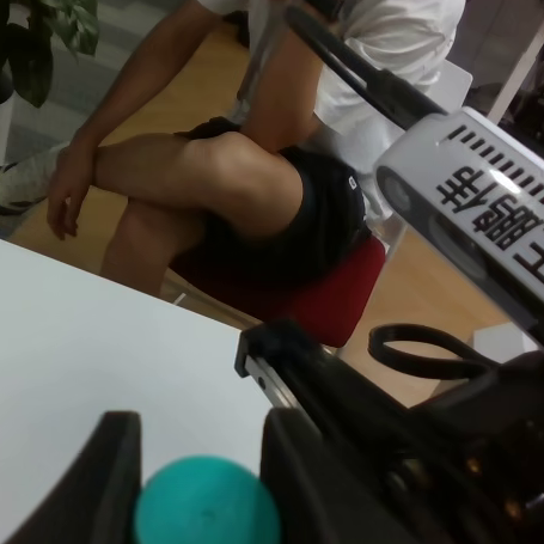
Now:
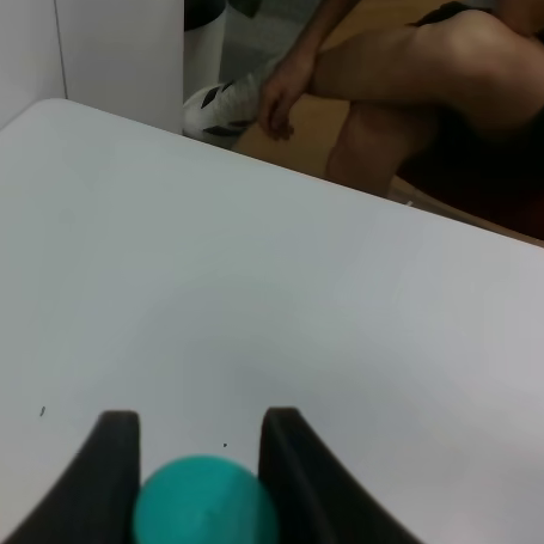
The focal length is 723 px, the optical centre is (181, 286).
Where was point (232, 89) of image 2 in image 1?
[15, 170]
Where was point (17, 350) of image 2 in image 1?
out of view
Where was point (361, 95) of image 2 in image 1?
[137, 194]
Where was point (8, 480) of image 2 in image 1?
out of view
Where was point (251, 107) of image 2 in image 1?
[33, 189]
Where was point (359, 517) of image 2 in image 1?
on the gripper
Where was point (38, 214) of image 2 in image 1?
out of view
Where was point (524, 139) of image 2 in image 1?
[277, 247]
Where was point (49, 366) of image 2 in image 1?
out of view
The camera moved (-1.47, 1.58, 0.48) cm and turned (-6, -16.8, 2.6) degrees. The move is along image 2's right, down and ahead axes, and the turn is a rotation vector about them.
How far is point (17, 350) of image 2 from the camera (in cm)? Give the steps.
In image 1: out of view, so can't triangulate
Depth by eye ≈ 48.8 cm
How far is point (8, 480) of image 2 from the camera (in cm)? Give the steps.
In image 1: out of view, so can't triangulate
Depth by eye ≈ 41.8 cm
